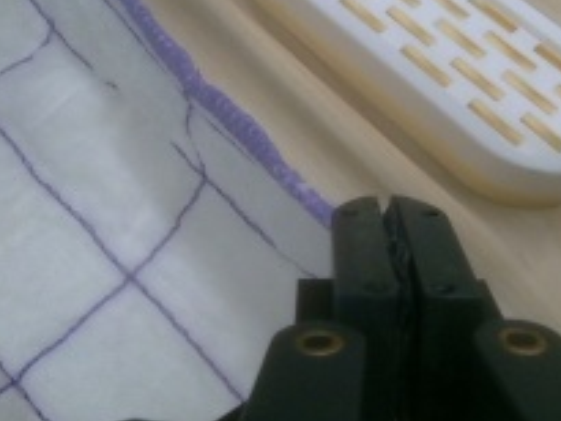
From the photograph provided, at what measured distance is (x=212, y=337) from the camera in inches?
7.12

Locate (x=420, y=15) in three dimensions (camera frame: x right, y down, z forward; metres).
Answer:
(0.051, -0.071, 0.213)

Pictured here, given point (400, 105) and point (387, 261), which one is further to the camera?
point (400, 105)

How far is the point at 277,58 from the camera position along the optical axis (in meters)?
0.22

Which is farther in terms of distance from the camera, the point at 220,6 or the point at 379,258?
the point at 220,6

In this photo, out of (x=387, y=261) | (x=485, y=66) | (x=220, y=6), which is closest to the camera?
(x=387, y=261)

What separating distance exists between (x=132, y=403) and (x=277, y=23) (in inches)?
5.69

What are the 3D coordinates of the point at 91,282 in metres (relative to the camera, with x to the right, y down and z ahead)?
(-0.058, 0.023, 0.190)

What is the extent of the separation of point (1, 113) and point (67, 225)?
2.07 inches

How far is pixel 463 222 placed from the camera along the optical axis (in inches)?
7.54

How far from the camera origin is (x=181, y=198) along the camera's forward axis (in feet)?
0.66

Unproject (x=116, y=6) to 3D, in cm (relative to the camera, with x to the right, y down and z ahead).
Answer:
(-6.3, -7.9, 23.4)

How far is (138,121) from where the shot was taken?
0.21m

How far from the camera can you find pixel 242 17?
0.23 meters

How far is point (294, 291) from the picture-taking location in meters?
0.18

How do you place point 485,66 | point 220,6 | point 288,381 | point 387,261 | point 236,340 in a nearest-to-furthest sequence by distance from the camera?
point 288,381 → point 387,261 → point 236,340 → point 485,66 → point 220,6

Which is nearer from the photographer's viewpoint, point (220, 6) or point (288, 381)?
point (288, 381)

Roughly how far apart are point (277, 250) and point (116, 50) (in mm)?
101

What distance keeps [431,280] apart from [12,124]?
18.0 cm

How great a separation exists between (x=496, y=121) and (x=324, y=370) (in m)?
0.15

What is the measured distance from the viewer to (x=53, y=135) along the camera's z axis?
8.36 inches

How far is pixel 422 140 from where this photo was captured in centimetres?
20.0

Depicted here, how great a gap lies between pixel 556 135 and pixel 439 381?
14.0cm
